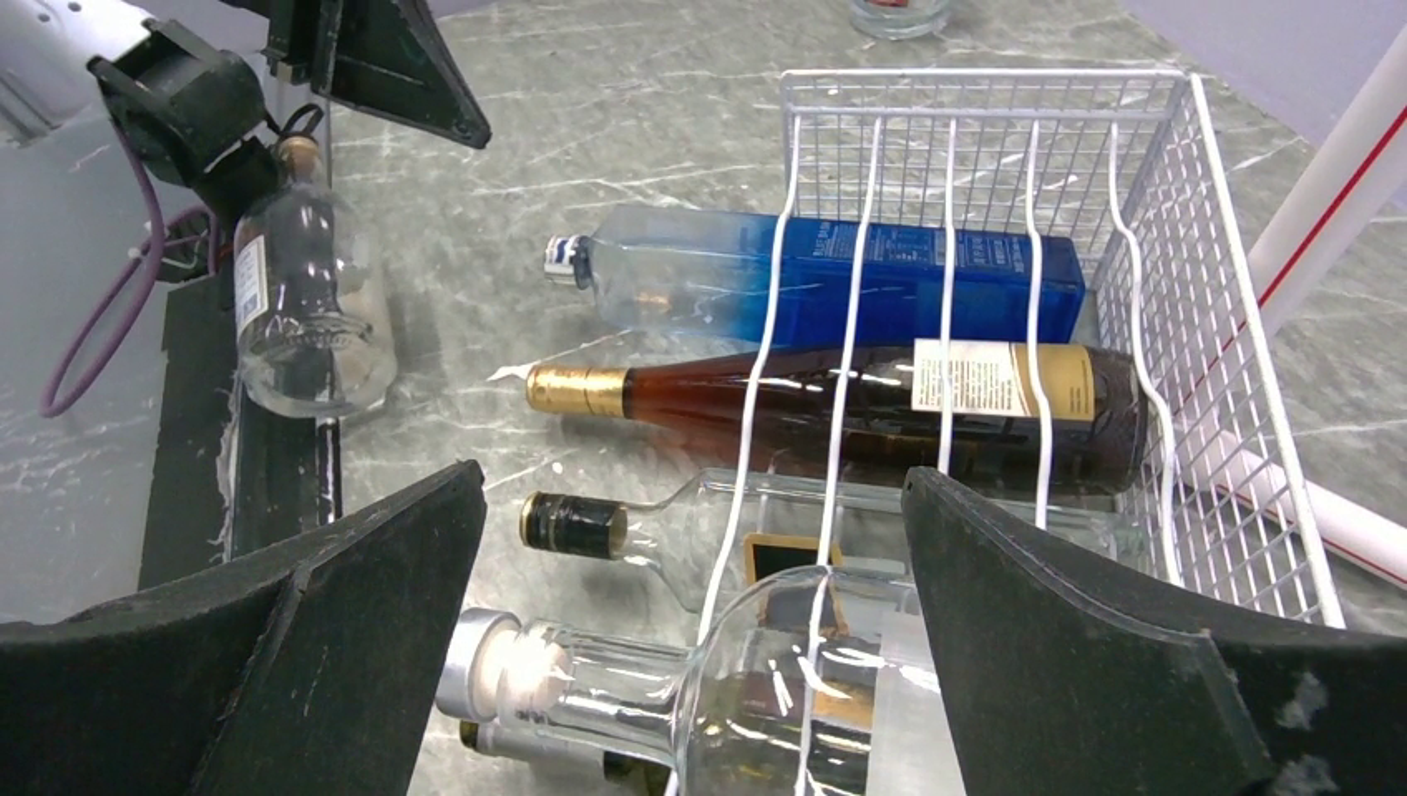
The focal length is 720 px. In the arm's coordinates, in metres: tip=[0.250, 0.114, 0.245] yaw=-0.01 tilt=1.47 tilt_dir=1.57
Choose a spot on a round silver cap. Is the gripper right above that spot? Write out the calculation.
Round silver cap: at (481, 621)
Spot straight below the gripper: (724, 595)
Gap right in the image ≈ -0.073 m
Gap up in the image ≈ -0.005 m
Image right, in the arm's axes = (cos(yaw), sin(yaw)) = (cos(-0.01), sin(-0.01)) = (1.000, -0.010)
Image up, in the arm's axes = (-sin(yaw), cos(yaw)) = (0.010, 1.000)
Move = gap right × image right + gap up × image up = -0.073 × (1.000, -0.010) + (-0.005) × (0.010, 1.000) = (-0.073, -0.004) m
Target = tip + move = (0.250, 0.114) + (-0.073, -0.004) = (0.177, 0.110) m
Distance to move = √((-0.073)² + (-0.004)²) = 0.073 m
Lined up (within 0.02 m)? 0.073 ≥ 0.02, so no
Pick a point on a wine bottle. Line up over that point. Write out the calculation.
Wine bottle: at (681, 397)
Spot straight below the gripper: (724, 595)
Gap right in the image ≈ -0.036 m
Gap up in the image ≈ 0.153 m
Image right, in the arm's axes = (cos(yaw), sin(yaw)) = (cos(-0.01), sin(-0.01)) = (1.000, -0.010)
Image up, in the arm's axes = (-sin(yaw), cos(yaw)) = (0.010, 1.000)
Move = gap right × image right + gap up × image up = -0.036 × (1.000, -0.010) + 0.153 × (0.010, 1.000) = (-0.034, 0.153) m
Target = tip + move = (0.250, 0.114) + (-0.034, 0.153) = (0.216, 0.267) m
Distance to move = √((-0.034)² + 0.153²) = 0.157 m
Lined up before moving (within 0.02 m)? 0.157 ≥ 0.02, so no
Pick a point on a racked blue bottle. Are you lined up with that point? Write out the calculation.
Racked blue bottle: at (671, 264)
Spot straight below the gripper: (724, 595)
Gap right in the image ≈ -0.042 m
Gap up in the image ≈ 0.244 m
Image right, in the arm's axes = (cos(yaw), sin(yaw)) = (cos(-0.01), sin(-0.01)) = (1.000, -0.010)
Image up, in the arm's axes = (-sin(yaw), cos(yaw)) = (0.010, 1.000)
Move = gap right × image right + gap up × image up = -0.042 × (1.000, -0.010) + 0.244 × (0.010, 1.000) = (-0.040, 0.244) m
Target = tip + move = (0.250, 0.114) + (-0.040, 0.244) = (0.210, 0.358) m
Distance to move = √((-0.040)² + 0.244²) = 0.247 m
Lined up (within 0.02 m)? 0.247 ≥ 0.02, so no
